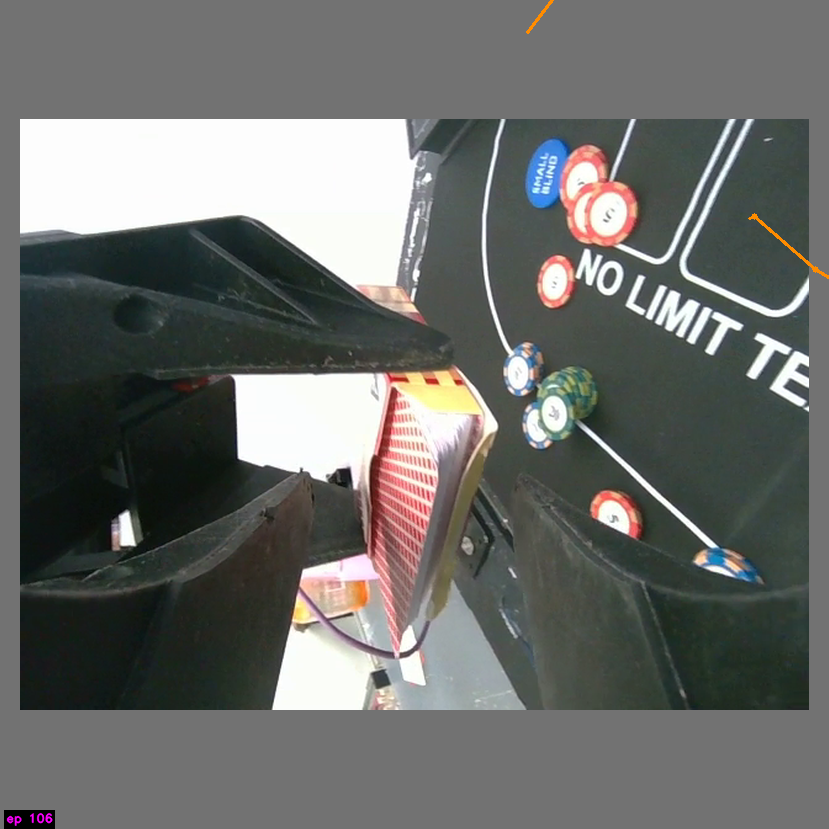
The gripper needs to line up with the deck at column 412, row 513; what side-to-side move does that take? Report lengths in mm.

1 mm to the right

